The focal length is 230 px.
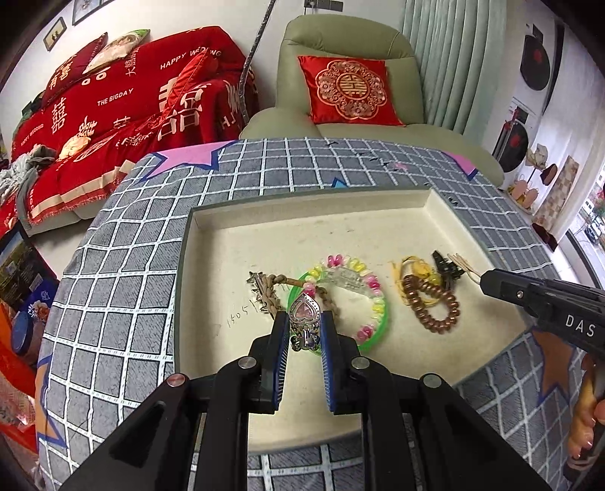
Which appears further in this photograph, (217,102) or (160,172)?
(217,102)

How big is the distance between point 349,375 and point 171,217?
0.867ft

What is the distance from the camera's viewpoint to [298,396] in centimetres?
13.7

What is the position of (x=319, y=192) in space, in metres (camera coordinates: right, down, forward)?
(0.015, -0.068, 0.234)

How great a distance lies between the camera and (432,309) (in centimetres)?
18.2

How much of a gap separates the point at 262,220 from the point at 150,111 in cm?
134.8

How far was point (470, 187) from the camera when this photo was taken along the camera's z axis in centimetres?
35.1

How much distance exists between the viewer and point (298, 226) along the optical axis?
240 mm

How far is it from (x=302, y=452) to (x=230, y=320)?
0.366 feet

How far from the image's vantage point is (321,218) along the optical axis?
0.816 ft

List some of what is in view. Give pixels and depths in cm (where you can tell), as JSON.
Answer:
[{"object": "pink stone", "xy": [303, 315], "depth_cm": 13.1}, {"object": "shallow cream-lined rectangular tray", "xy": [302, 226], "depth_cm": 24.0}, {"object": "pastel beaded bracelet", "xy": [355, 272]}, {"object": "braided brown cord bracelet", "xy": [270, 291]}, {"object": "green plastic bangle", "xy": [385, 320]}]

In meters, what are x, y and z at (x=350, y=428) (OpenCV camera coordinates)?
(0.030, 0.113, 0.122)

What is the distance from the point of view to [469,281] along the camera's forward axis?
20.6cm

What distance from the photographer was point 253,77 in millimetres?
1043

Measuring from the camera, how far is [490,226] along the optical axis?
279 mm

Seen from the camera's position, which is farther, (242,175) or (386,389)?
(242,175)

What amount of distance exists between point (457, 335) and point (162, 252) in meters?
0.295

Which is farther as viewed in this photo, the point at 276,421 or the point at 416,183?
the point at 416,183
